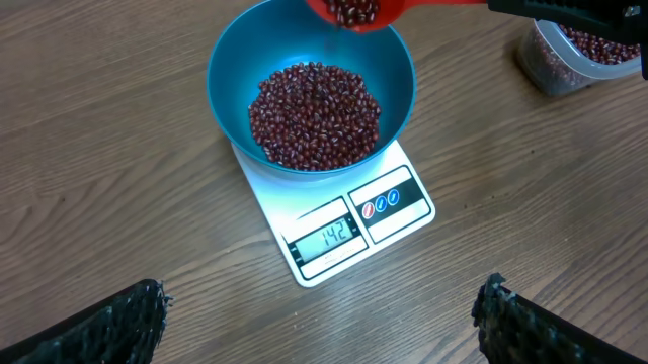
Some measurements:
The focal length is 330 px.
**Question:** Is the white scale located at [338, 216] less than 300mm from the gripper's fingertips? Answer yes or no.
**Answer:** yes

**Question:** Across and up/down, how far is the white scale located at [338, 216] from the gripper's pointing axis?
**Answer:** right 13mm and down 98mm

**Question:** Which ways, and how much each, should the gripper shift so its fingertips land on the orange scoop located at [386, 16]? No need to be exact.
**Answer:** right 39mm, up 75mm and forward 159mm

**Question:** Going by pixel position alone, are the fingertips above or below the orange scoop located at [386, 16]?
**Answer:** below

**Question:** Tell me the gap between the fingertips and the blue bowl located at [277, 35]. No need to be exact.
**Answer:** 283mm

